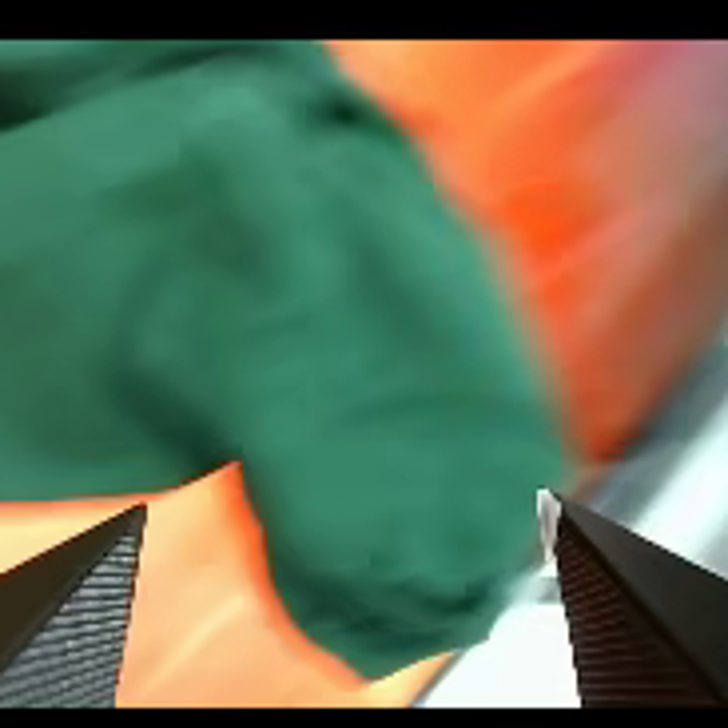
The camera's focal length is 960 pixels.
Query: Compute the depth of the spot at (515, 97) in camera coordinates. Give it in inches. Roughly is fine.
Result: The spot at (515, 97) sits about 20 in away.
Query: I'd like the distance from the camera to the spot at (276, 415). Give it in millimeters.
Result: Roughly 423 mm from the viewpoint.
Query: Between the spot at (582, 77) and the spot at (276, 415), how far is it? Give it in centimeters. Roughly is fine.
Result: Just about 26 cm.
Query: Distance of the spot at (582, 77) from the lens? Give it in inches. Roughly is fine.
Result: It's 21 in away.
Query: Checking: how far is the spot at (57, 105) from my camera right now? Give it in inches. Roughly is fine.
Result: Roughly 15 in from the viewpoint.
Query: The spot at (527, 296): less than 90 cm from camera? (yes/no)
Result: Yes.
